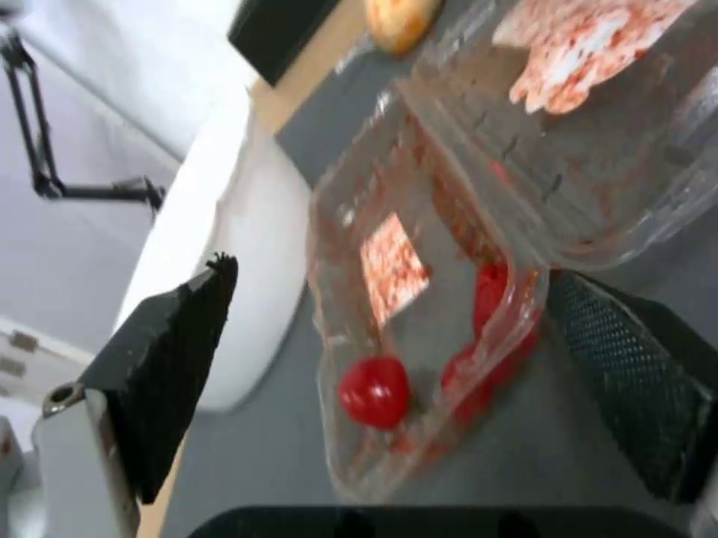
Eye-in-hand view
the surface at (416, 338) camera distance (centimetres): 19.6
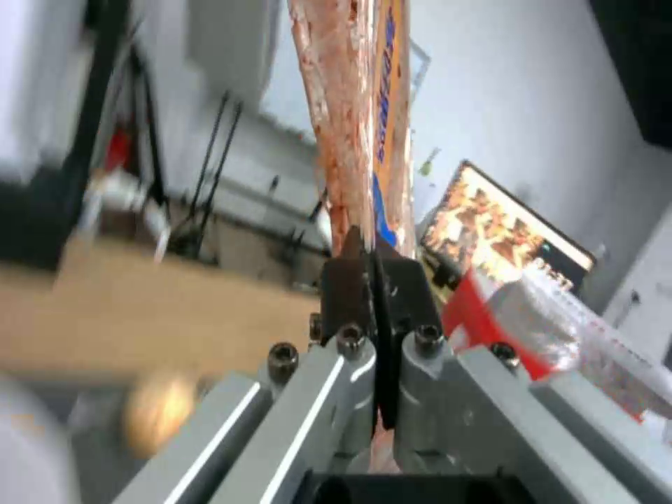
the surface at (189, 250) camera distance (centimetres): 212.7
